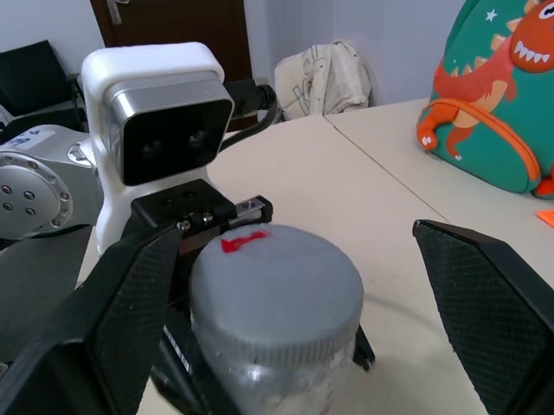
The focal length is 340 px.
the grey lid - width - 46mm.
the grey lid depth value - 84mm.
